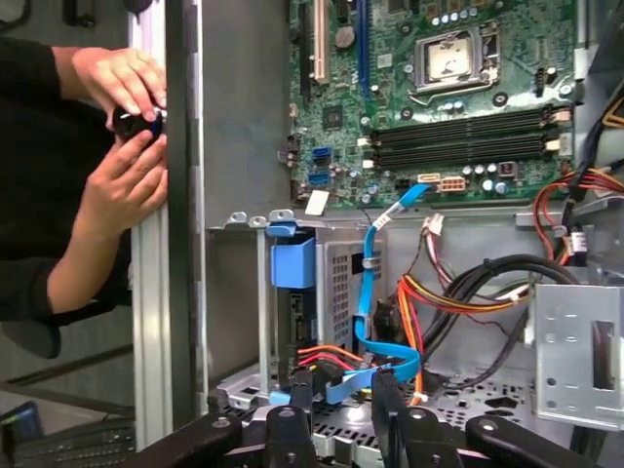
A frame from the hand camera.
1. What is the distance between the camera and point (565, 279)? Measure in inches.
approx. 8.2 in
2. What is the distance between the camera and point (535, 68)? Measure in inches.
approx. 11.6 in
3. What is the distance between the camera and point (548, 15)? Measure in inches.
approx. 11.5 in
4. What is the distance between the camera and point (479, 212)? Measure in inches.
approx. 12.8 in
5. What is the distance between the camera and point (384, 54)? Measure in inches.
approx. 13.8 in
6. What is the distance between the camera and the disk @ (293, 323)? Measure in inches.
approx. 9.5 in
